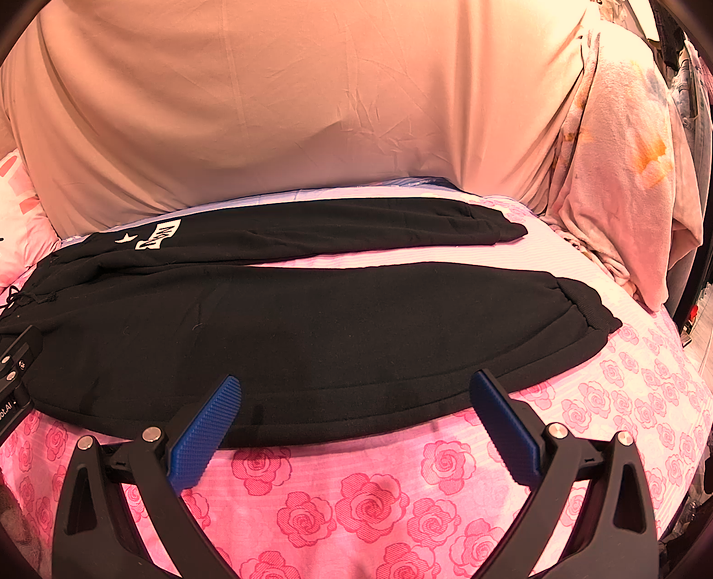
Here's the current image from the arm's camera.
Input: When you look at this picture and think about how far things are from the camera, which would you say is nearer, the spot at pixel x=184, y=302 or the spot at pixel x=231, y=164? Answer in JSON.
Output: {"result": "spot at pixel x=184, y=302"}
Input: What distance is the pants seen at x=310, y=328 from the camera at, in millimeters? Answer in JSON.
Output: {"result_mm": 212}
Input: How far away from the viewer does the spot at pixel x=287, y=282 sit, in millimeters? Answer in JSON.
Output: {"result_mm": 255}
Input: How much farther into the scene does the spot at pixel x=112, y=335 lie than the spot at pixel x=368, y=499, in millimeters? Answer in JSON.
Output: {"result_mm": 59}
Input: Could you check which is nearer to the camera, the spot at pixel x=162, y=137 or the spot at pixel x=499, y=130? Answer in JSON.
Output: {"result": "spot at pixel x=162, y=137"}
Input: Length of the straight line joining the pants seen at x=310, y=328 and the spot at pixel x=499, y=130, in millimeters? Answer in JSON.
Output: {"result_mm": 516}
